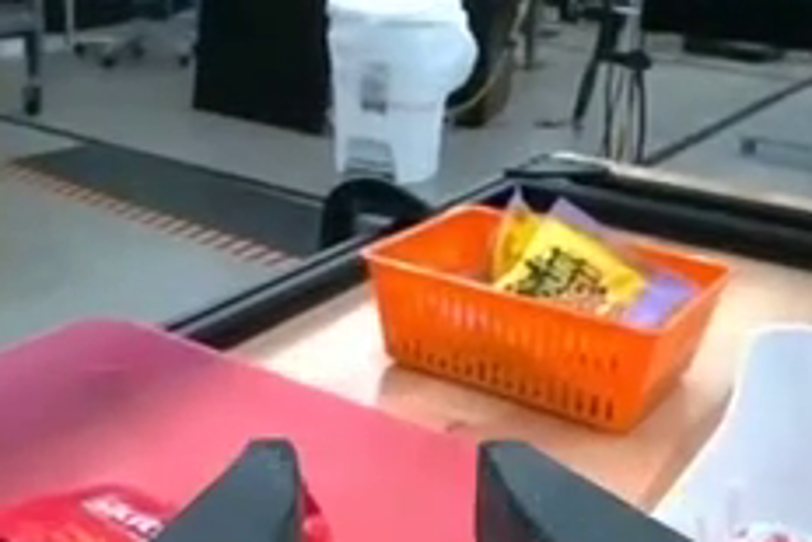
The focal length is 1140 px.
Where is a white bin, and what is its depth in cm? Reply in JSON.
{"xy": [400, 40], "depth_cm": 379.7}
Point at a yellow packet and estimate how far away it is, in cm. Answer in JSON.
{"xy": [572, 274], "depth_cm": 52.6}
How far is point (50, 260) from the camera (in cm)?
311.7
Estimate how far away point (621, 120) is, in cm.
127.7
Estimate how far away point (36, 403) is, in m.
0.424
